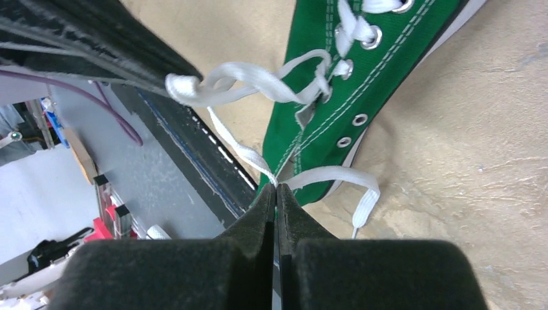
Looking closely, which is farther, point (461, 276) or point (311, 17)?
point (311, 17)

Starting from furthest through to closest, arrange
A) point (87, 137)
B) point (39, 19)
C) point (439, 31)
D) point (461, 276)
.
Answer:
point (87, 137) > point (439, 31) > point (39, 19) > point (461, 276)

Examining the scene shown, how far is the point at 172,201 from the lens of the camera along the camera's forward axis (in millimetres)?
490

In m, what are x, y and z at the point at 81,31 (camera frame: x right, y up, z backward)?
(-0.062, 0.040, -0.086)

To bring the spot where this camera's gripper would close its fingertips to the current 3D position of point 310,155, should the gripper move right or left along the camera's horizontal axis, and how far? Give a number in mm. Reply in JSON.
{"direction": "right", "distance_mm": 19}

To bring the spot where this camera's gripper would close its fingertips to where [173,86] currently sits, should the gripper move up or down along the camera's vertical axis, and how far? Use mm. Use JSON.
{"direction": "up", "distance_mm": 43}

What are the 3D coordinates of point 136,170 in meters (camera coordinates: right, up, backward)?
(-0.284, -0.022, -0.556)

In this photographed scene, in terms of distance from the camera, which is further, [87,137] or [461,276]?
[87,137]

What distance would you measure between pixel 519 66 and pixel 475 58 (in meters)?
0.018

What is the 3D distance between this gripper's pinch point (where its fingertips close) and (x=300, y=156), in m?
0.024

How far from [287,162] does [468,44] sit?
0.377 feet

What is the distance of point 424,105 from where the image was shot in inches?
6.44

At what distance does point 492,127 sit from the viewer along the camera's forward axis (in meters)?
0.146

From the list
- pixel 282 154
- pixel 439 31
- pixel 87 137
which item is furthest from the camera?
pixel 87 137

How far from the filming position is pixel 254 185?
12.33 inches

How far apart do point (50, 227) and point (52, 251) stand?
0.648 feet

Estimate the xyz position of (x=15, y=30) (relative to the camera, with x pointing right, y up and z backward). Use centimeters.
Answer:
(-7.7, 3.8, -8.2)

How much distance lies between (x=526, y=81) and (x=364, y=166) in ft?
0.340

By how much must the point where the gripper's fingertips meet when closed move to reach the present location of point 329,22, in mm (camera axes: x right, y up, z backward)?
(29, 89, -1)

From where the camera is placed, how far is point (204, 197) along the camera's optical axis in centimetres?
39.9

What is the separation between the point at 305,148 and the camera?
0.505ft

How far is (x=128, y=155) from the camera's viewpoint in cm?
55.2

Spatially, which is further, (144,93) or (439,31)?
(144,93)

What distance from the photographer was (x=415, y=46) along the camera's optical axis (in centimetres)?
11.9

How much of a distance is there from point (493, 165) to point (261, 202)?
132 mm

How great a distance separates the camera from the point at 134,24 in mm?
95

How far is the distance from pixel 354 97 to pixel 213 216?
0.324m
